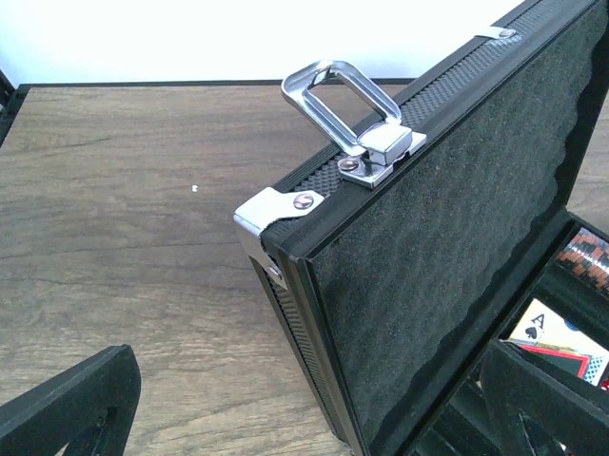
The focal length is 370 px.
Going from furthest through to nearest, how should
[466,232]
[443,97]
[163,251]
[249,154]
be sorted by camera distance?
[249,154] → [163,251] → [466,232] → [443,97]

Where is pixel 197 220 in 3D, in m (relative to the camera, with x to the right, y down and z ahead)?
(-0.108, -0.010, 0.362)

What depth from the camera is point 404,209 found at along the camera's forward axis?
0.15 metres

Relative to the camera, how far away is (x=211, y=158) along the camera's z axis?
0.41 m

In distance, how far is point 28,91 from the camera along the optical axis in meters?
0.47

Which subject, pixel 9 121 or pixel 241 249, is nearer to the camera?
pixel 241 249

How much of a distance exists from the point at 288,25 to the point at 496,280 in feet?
1.21

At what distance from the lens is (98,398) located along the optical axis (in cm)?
7.8

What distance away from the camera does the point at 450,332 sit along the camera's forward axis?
0.27 meters

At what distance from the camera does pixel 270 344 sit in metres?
0.30

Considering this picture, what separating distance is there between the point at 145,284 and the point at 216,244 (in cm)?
7.1

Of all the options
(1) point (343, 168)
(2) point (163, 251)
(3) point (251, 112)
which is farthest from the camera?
(3) point (251, 112)

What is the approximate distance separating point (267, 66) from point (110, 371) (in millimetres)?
480

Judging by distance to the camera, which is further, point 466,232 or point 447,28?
point 447,28

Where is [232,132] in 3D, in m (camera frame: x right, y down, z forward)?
(-0.087, -0.113, 0.427)

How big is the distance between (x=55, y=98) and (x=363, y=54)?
0.39 m

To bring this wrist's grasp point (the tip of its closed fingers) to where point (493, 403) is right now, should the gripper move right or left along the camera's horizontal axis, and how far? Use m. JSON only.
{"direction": "right", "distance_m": 0.044}

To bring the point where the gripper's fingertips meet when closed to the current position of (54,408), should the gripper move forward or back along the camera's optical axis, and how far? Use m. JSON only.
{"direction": "back", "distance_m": 0.030}

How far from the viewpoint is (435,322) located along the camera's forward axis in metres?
0.24

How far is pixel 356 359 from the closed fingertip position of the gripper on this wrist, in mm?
88

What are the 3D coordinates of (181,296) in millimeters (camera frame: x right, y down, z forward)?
(-110, 57, 321)

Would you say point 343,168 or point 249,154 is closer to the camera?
point 343,168

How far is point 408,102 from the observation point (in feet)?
0.44

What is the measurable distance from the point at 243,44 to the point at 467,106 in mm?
410

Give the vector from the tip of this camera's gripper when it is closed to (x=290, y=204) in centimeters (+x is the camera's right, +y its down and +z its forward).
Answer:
(-0.6, -4.2, 1.1)

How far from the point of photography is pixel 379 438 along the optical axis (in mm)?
235
